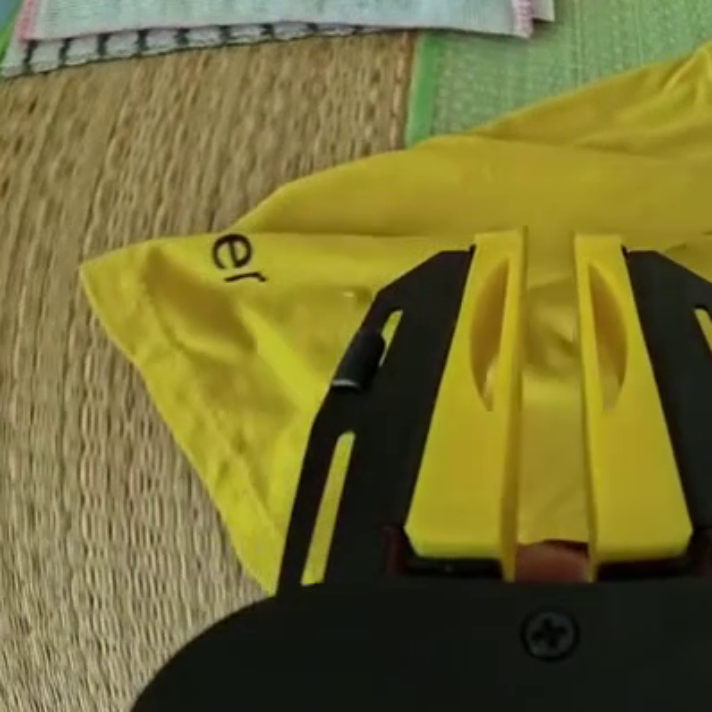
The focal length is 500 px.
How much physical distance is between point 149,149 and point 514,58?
25.4 centimetres

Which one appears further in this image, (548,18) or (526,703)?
(548,18)

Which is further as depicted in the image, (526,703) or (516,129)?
(516,129)

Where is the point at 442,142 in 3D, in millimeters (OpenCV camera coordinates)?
(47, -127, 282)

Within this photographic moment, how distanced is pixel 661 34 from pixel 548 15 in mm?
116

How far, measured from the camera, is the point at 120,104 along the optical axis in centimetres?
29.6

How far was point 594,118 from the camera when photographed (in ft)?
0.945

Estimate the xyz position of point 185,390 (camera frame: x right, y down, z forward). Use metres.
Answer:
(-0.091, 0.020, 0.271)

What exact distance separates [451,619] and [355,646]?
12 millimetres

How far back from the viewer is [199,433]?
0.271 metres

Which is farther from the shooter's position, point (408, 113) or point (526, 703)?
point (408, 113)

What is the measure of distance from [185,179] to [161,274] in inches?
2.45

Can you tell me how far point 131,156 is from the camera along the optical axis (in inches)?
11.55

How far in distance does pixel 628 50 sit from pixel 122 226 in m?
0.384

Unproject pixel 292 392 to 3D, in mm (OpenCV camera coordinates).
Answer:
(-34, 19, 272)

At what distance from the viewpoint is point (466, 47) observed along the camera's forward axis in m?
0.300

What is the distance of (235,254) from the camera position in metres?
0.273

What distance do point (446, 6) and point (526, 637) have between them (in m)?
0.351

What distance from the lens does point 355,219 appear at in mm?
281

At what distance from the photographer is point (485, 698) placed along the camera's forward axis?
0.049m

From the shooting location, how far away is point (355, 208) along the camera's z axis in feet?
0.920
